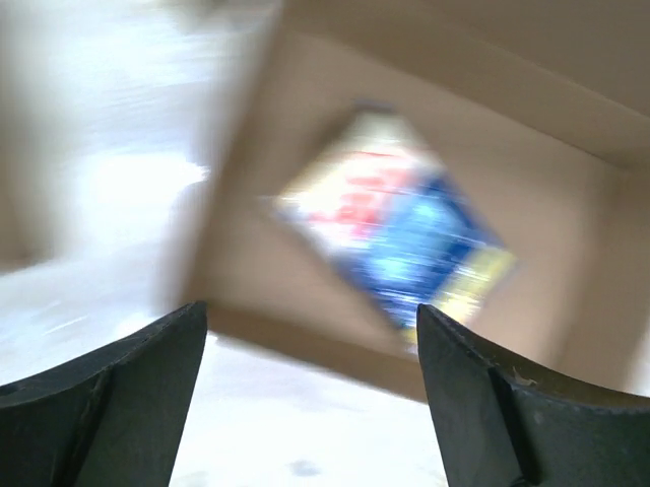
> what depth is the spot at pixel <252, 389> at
25.4cm
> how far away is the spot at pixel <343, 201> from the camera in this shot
21.9cm
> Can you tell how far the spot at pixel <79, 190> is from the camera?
23.0cm
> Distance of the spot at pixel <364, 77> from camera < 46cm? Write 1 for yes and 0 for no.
1
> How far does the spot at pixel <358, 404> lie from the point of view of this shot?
26.6cm
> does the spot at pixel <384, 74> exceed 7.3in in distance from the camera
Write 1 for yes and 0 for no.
1
